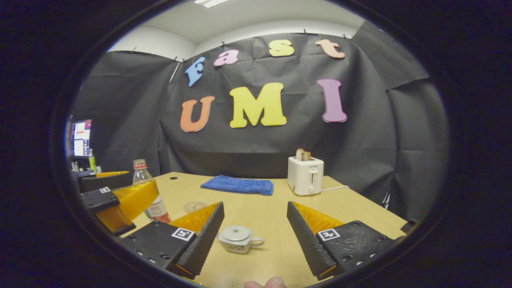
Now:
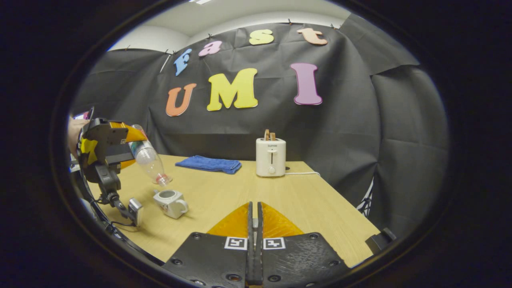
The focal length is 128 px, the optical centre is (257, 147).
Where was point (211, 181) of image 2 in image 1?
[252, 205]
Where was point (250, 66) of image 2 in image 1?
[275, 80]
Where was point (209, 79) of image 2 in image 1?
[231, 92]
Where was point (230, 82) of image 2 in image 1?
[255, 97]
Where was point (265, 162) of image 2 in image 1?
[305, 182]
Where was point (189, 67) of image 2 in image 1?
[204, 77]
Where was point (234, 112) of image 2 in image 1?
[261, 130]
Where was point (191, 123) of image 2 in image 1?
[212, 139]
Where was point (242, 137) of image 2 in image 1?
[270, 155]
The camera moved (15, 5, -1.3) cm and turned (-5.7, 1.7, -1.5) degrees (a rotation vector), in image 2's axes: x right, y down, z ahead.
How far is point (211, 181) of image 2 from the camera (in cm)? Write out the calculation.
Match in image 1: (252, 205)
Lens distortion: too large to triangulate
Depth ≈ 47.4 cm
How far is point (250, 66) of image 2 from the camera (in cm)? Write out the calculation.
Match in image 1: (275, 80)
Lens distortion: too large to triangulate
Depth ≈ 69.9 cm
